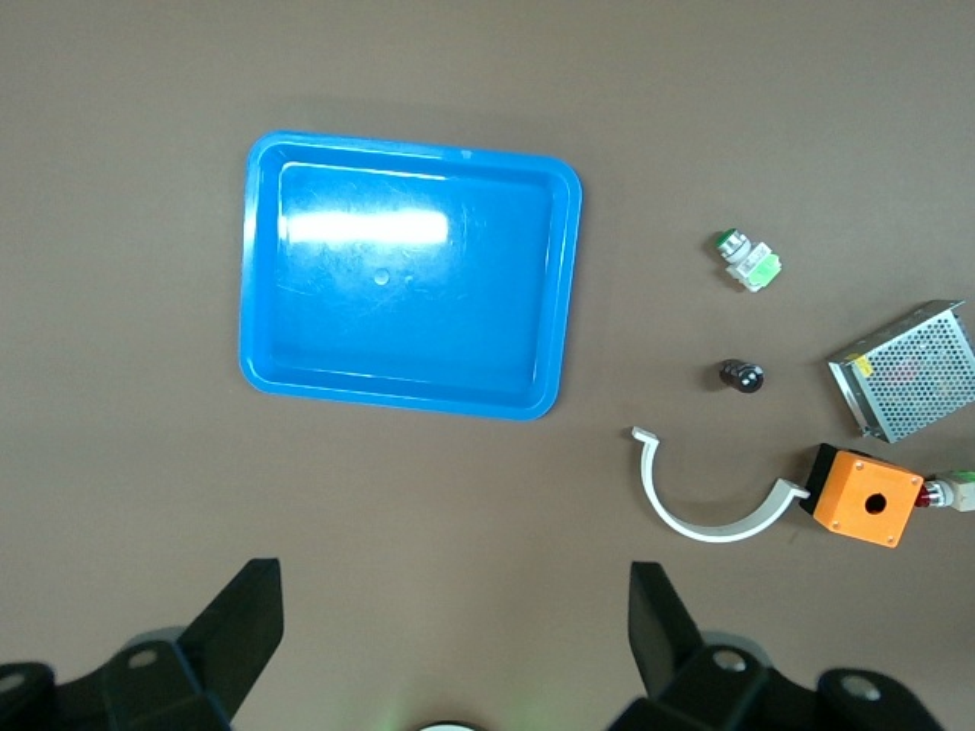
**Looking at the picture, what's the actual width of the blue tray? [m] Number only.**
0.33

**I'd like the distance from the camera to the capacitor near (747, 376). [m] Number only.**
0.58

